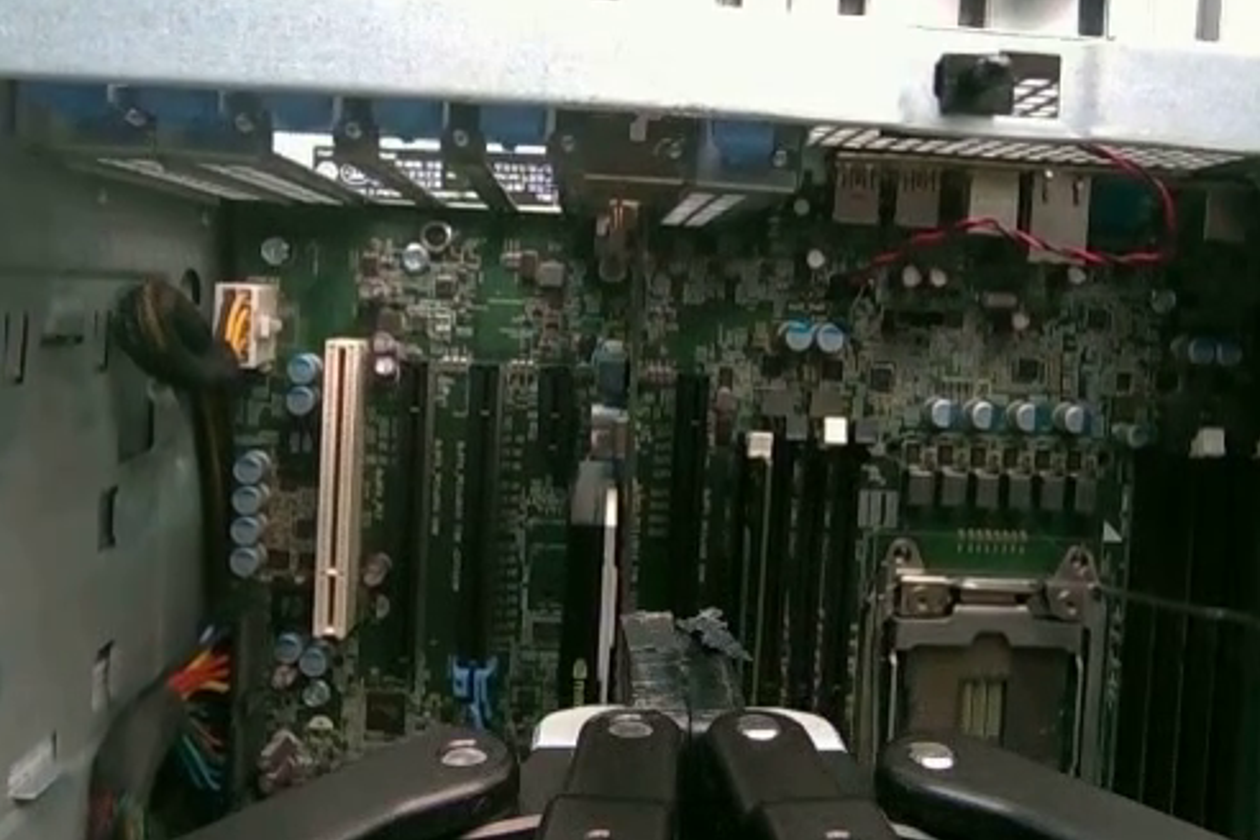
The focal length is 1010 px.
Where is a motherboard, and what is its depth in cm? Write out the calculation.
Pixel: (810, 423)
Edge pixels: (233, 489), (1137, 467)
Size in pixels = sqrt((1137 - 233)**2 + (489 - 467)**2) = 904 px
Physical size ~ 27.3 cm
Depth = focal length * physical size / size in pixels = 1010 * 27.3 / 904 = 30.5 cm
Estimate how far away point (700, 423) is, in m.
0.299
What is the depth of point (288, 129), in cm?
18.7
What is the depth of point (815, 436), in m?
0.296
